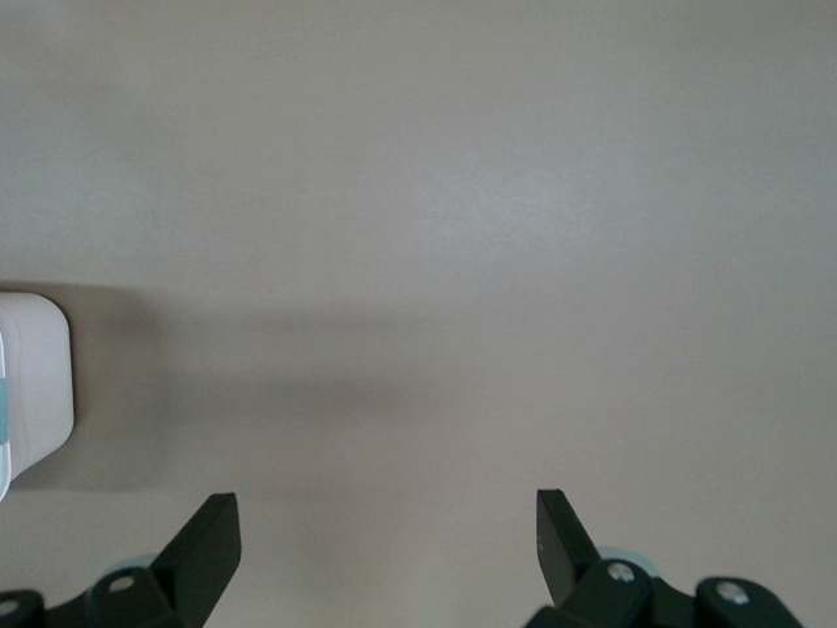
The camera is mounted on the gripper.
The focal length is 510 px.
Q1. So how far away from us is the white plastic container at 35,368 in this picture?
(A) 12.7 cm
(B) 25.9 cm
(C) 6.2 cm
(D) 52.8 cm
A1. D

